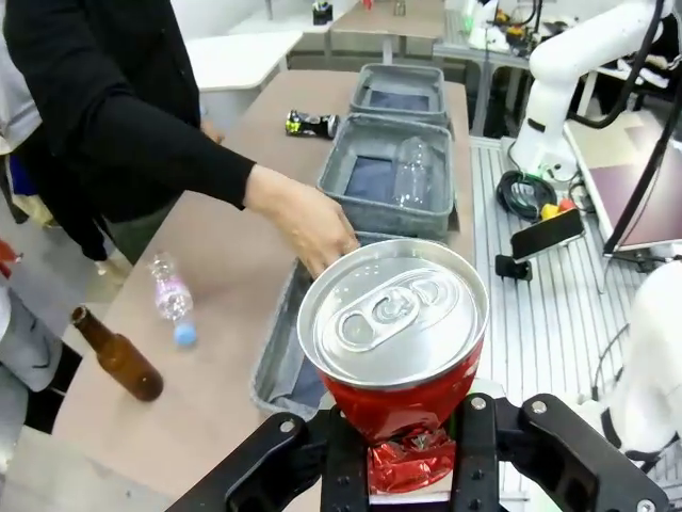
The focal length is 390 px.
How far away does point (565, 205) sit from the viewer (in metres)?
0.778

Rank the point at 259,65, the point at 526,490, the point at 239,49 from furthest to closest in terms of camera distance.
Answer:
the point at 239,49, the point at 259,65, the point at 526,490

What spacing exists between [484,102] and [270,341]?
1.942m

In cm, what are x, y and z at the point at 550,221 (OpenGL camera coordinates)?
(42.1, 8.1, -69.8)

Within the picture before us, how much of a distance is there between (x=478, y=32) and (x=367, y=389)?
2.138 meters

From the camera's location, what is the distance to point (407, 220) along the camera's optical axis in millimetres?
583

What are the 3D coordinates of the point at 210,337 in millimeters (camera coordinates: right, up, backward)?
(-197, -114, -554)

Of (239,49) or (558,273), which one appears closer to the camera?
(558,273)

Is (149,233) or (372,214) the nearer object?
(372,214)

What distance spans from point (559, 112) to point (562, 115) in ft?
0.052

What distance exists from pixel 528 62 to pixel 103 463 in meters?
2.191

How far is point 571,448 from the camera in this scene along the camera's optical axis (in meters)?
0.076

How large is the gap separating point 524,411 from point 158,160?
45.6 cm

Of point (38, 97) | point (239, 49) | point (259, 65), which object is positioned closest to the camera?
point (38, 97)

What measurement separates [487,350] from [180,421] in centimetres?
53.4

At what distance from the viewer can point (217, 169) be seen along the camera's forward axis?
43.1 centimetres

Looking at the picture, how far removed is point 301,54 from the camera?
3449 mm

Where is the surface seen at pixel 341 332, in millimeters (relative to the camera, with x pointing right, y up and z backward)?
(0, -17, -94)

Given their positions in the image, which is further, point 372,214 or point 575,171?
point 575,171

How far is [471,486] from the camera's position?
74mm

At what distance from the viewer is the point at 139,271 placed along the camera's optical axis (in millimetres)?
642

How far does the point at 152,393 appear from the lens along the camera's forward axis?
47.9 cm

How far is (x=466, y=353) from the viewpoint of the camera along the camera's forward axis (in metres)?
0.082
